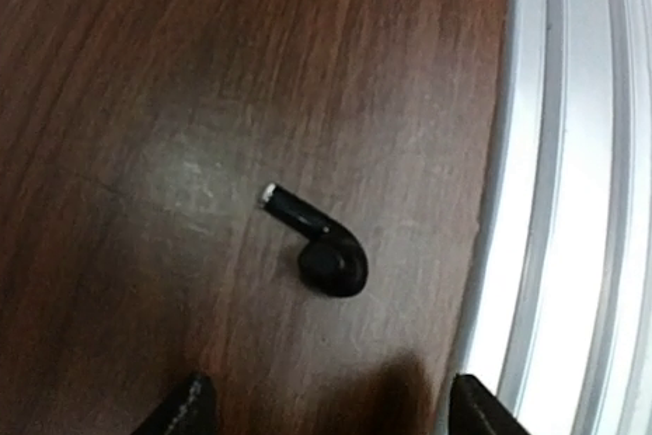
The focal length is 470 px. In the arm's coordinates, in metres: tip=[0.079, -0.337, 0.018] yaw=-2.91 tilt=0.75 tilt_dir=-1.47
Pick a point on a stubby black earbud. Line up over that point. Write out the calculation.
Stubby black earbud: at (333, 260)
Spot straight below the gripper: (327, 392)
Gap right in the picture ~ 0.000 m
Gap up in the picture ~ 0.032 m
Picture right, in the arm's axes = (cos(yaw), sin(yaw)) = (cos(-2.91), sin(-2.91)) = (-0.973, -0.230)
Picture up, in the arm's axes = (-sin(yaw), cos(yaw)) = (0.230, -0.973)
Move = gap right * picture right + gap up * picture up = 0.000 * (-0.973, -0.230) + 0.032 * (0.230, -0.973) = (0.007, -0.031) m
Goal = tip + move = (0.079, -0.337) + (0.007, -0.031) = (0.086, -0.368) m
Distance to move = sqrt(0.007**2 + (-0.031)**2) = 0.032 m
Lined up before the move (within 0.02 m)? 0.032 >= 0.02, so no
